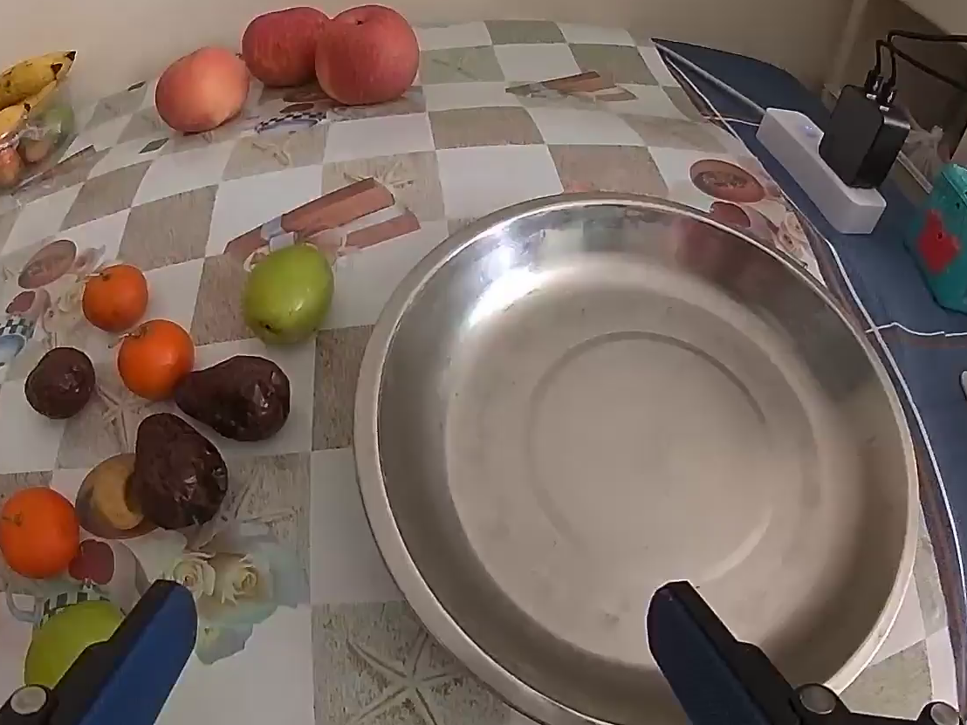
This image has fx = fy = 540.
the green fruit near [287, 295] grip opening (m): 0.037
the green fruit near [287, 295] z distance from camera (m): 0.205
